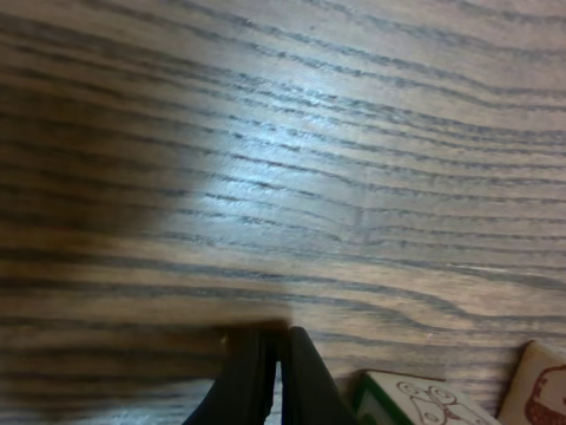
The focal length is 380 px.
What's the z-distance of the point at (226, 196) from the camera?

8.8 cm or so.

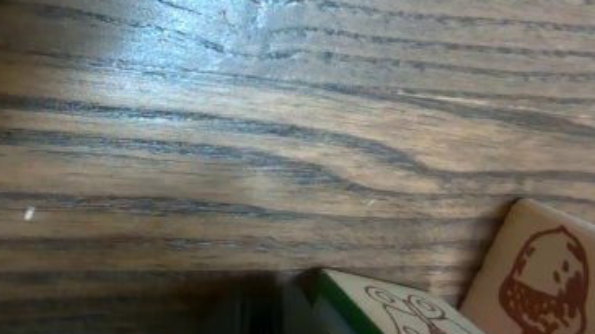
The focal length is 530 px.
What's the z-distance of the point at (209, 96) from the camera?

8.2 cm or so.

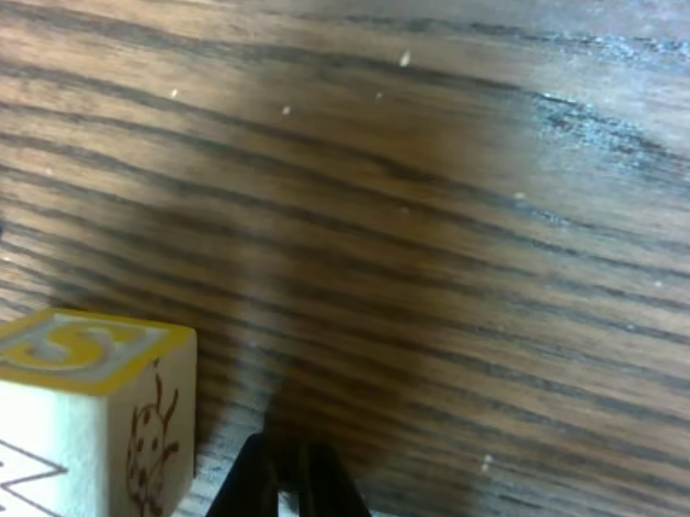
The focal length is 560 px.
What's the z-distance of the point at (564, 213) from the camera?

8.5 cm or so.

